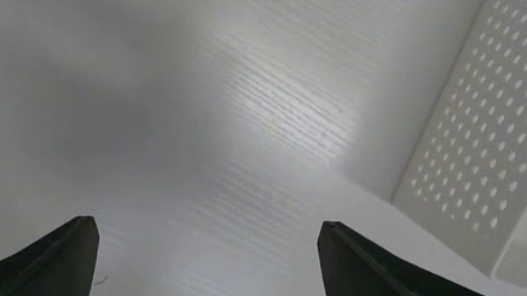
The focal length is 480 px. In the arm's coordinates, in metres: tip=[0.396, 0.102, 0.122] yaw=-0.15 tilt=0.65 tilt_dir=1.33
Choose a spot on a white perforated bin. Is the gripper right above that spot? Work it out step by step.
White perforated bin: pixel (496, 180)
Spot straight below the gripper: (189, 153)
Offset right in the picture ≈ 0.141 m
Offset up in the picture ≈ -0.002 m
Picture right, in the arm's axes = (cos(yaw), sin(yaw)) = (cos(-0.15), sin(-0.15)) = (0.989, -0.149)
Picture up, in the arm's axes = (-sin(yaw), cos(yaw)) = (0.149, 0.989)
Move = offset right × picture right + offset up × picture up = 0.141 × (0.989, -0.149) + (-0.002) × (0.149, 0.989) = (0.139, -0.023) m
Goal = tip + move = (0.396, 0.102) + (0.139, -0.023) = (0.535, 0.079) m
Distance to move = √(0.139² + (-0.023)²) = 0.141 m
Lined up (within 0.02 m)? 0.141 ≥ 0.02, so no
